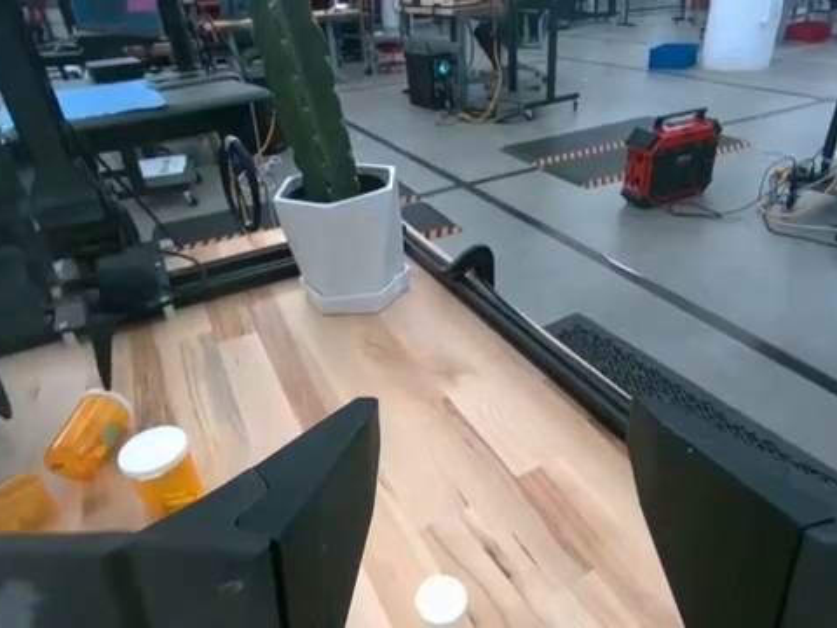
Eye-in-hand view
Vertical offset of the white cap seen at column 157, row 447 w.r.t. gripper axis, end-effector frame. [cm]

17.1 cm down

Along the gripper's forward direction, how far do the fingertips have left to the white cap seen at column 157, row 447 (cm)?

roughly 24.1 cm

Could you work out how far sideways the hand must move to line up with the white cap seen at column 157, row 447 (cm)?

21.1 cm to the left

